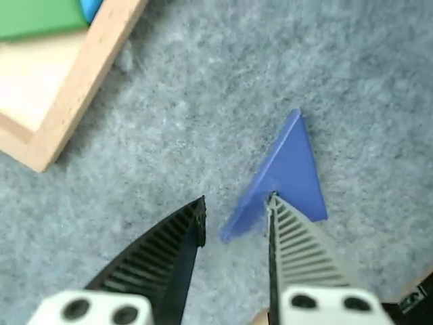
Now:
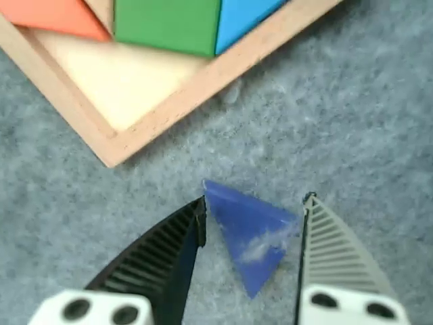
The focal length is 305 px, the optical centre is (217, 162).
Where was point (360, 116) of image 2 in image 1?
[271, 39]
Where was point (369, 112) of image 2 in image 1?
[280, 30]
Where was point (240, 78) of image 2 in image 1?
[129, 40]
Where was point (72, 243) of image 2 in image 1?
[45, 256]
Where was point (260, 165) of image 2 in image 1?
[189, 127]
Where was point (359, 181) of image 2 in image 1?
[300, 113]
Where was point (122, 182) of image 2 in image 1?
[63, 184]
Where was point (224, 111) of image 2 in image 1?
[130, 81]
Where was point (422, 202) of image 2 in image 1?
[380, 115]
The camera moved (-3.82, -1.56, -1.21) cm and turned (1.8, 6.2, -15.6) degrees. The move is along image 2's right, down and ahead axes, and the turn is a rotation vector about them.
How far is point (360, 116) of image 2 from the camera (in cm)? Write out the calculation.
Same point in image 1: (271, 39)
Lens distortion: small
Corrected for the turn = (271, 39) rotated by (-1.8, -6.2, 15.6) degrees = (266, 66)
Parallax in x = 266 - 360 = -94 px
Pixels from centre = 266 - 217 = 49 px
Depth = (focal length * move right - pixels from centre * move ahead) / parallax = (305 * (-3.82) - 49 * (-1.21)) / (-94) = (-1165.1 - (-59.29)) / (-94) = -1105.81 / (-94) = 11.8 cm
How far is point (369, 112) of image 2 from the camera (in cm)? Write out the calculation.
Same point in image 1: (280, 30)
Lens distortion: small
Corrected for the turn = (280, 30) rotated by (-1.8, -6.2, 15.6) degrees = (277, 60)
Parallax in x = 277 - 369 = -92 px
Pixels from centre = 277 - 217 = 60 px
Depth = (focal length * move right - pixels from centre * move ahead) / parallax = (305 * (-3.82) - 60 * (-1.21)) / (-92) = (-1165.1 - (-72.6)) / (-92) = -1092.5 / (-92) = 11.9 cm
